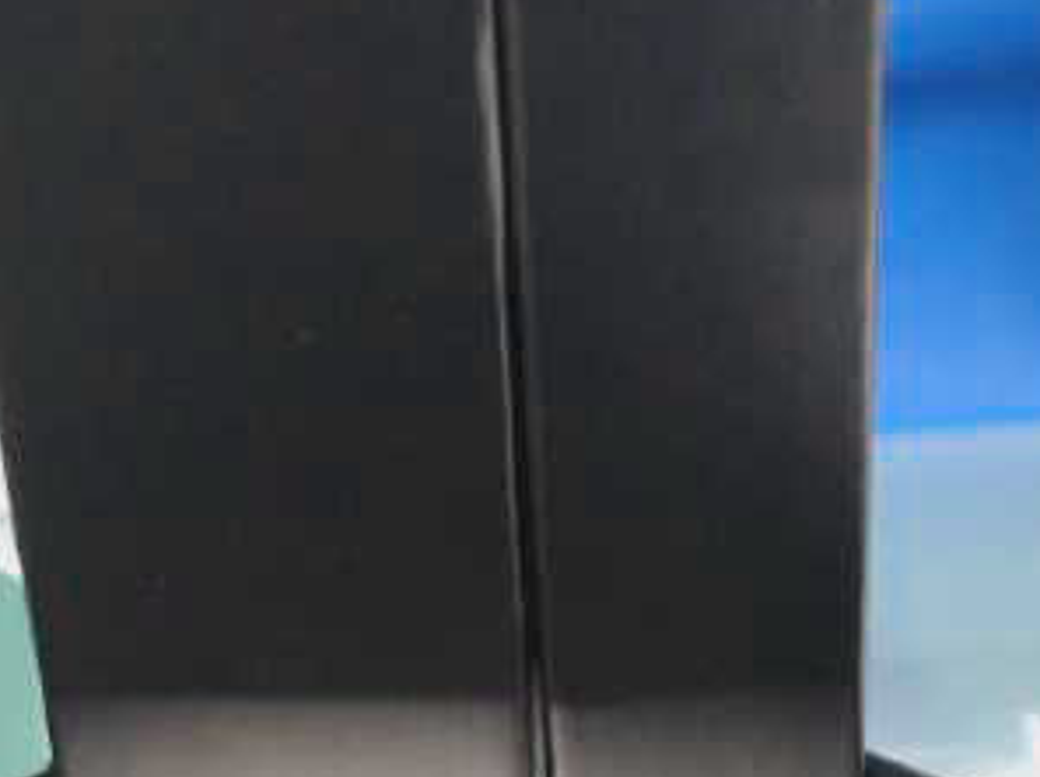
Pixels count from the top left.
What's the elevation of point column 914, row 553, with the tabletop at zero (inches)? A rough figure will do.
2 inches.

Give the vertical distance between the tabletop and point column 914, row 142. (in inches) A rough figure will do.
0 inches.

